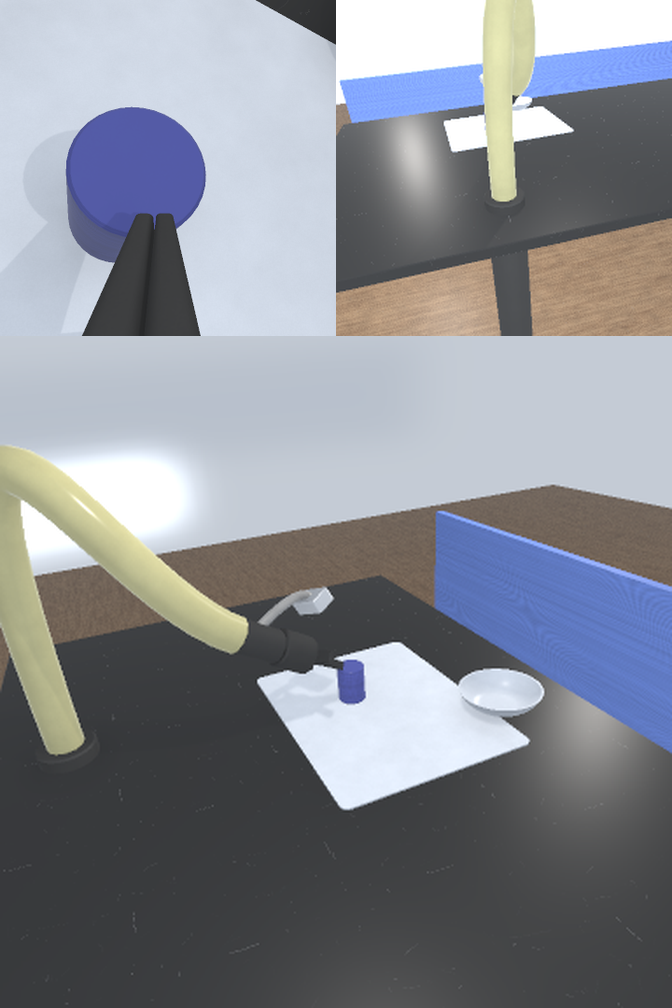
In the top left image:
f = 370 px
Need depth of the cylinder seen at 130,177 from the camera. Depth: 122 millimeters.
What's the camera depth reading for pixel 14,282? It's roughly 161 millimeters from the lens.
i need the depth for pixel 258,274 It's about 185 millimeters away.
